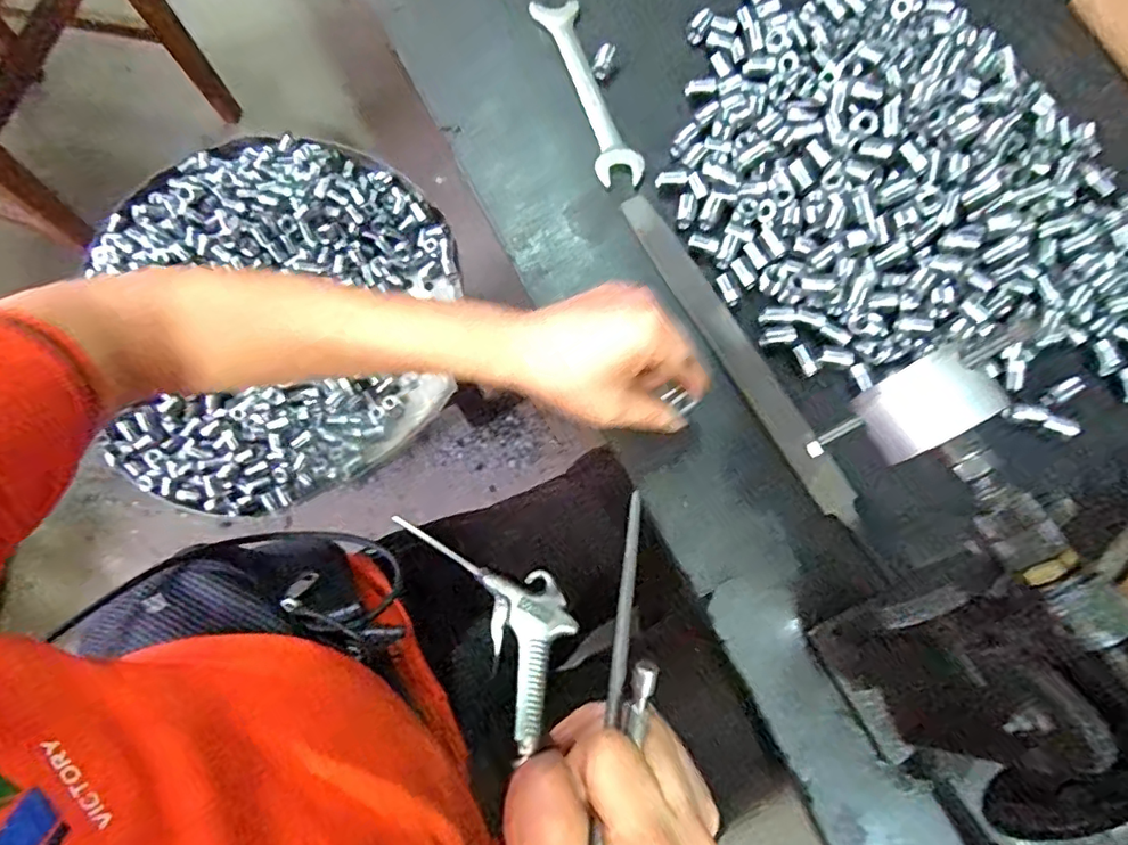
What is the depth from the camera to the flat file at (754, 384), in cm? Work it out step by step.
Edge pixels: (625, 197), (860, 533)
True size across the view ≈ 26.5 cm
Apparent size = √((860 − 625)² + (533 − 197)²) = 410 px
Focal length ≈ 640 px
Distance from the camera = focal length × true size / apparent size = 640 × 26.5 / 410 = 41.4 cm
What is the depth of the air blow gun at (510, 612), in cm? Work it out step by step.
Edge pixels: (393, 515), (519, 766)
True size across the view ≈ 21.7 cm
Apparent size = √((519 − 393)² + (766 − 515)²) = 281 px
Distance from the camera = focal length × true size / apparent size = 640 × 21.7 / 281 = 49.4 cm
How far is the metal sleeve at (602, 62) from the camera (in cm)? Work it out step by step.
Edge pixels: (605, 42), (603, 82)
True size across the view ≈ 2.9 cm
Apparent size = √((605 − 603)² + (82 − 42)²) = 40 px
Distance from the camera = focal length × true size / apparent size = 640 × 2.9 / 40 = 46.4 cm
